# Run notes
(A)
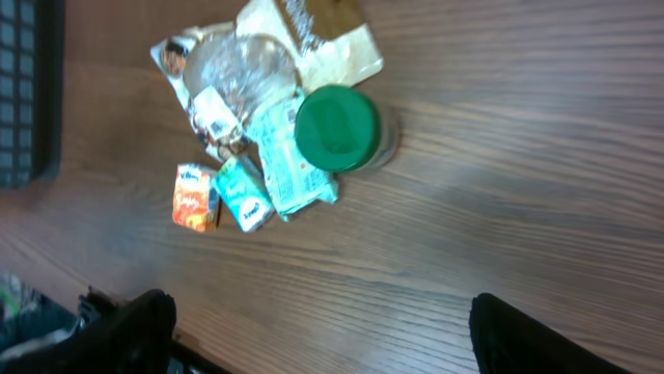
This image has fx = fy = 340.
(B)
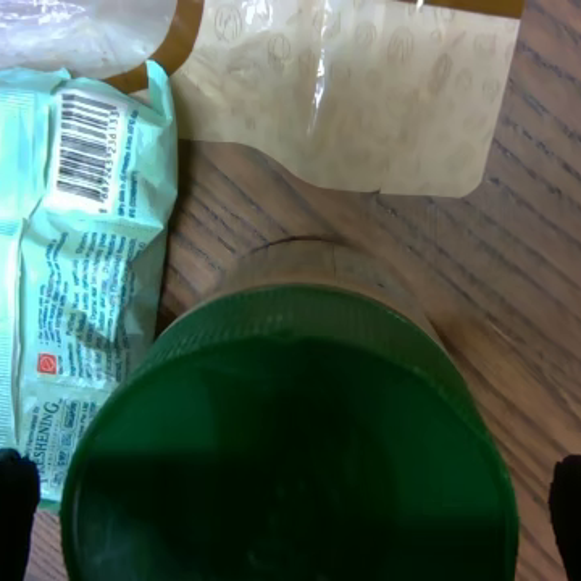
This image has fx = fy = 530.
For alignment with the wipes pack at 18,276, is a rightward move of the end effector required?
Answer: No.
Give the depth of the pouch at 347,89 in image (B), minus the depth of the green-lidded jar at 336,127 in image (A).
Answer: -13.2 centimeters.
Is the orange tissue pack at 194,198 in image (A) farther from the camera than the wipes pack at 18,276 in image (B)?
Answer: Yes.
